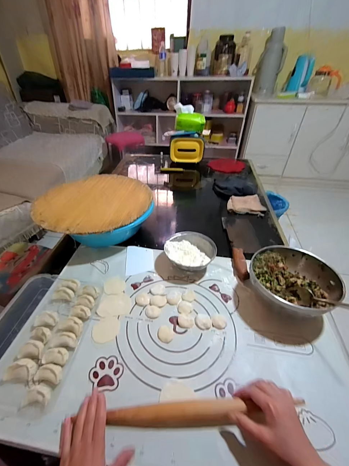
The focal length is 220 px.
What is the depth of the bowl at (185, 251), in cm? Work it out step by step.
Edges: (164, 251), (217, 251)
Physical size ≈ 16.1 cm
Apparent size = 217 − 164 = 53 px
Distance = focal length × physical size ÷ apparent size = 220 × 16.1 ÷ 53 = 66.8 cm
